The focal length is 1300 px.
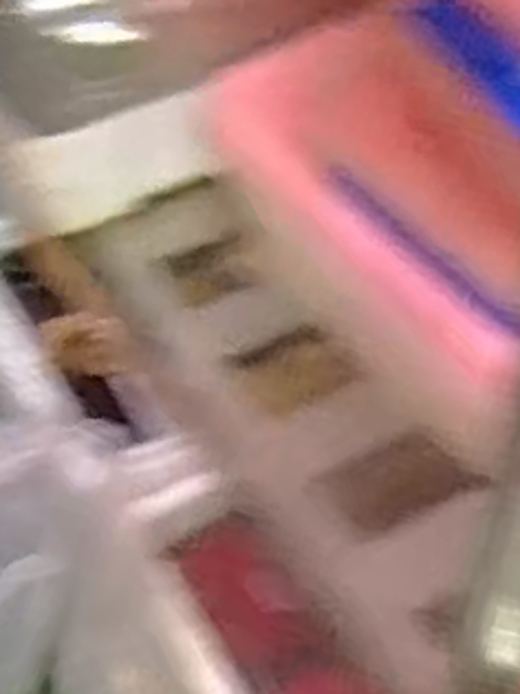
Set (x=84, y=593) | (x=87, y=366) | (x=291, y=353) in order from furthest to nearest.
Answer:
(x=87, y=366) > (x=84, y=593) > (x=291, y=353)

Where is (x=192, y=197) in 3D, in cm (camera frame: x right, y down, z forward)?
(-5.0, -11.1, 95.6)

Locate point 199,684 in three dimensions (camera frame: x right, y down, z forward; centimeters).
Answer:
(-5.0, 27.1, 107.1)

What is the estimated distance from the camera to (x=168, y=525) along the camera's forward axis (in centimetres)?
115.4

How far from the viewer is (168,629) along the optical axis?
1.07 meters

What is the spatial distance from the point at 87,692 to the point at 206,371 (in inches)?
12.36

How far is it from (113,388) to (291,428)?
0.40 meters

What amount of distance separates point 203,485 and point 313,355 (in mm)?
288

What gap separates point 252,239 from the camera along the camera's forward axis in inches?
35.84

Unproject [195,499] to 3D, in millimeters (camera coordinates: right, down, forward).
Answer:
(-58, 132, 1150)

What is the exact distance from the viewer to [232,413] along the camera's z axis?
0.93 m

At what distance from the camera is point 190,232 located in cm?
95.1

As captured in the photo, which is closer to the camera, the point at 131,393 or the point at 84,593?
the point at 84,593

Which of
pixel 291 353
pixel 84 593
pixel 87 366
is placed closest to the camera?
pixel 291 353

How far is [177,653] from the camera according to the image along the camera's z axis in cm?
107.3

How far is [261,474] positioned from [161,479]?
263 millimetres

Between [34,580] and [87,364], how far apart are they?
0.737 feet

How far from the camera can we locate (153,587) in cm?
107.9

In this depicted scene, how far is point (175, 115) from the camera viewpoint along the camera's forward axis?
0.95 metres

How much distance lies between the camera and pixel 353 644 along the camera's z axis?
0.83 meters

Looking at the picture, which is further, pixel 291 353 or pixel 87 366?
pixel 87 366

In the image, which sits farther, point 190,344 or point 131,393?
point 131,393

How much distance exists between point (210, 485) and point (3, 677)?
235mm
